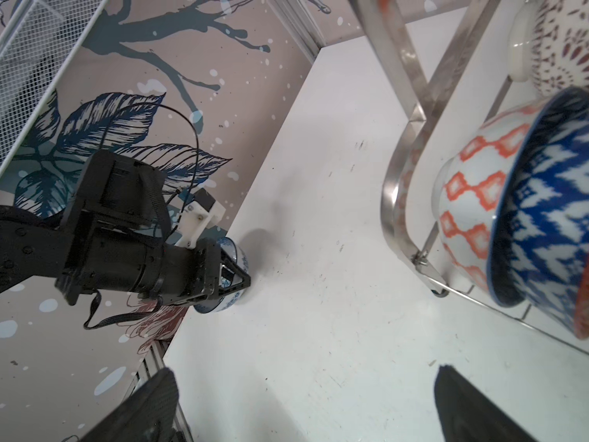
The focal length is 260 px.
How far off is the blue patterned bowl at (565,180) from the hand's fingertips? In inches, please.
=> 5.1 in
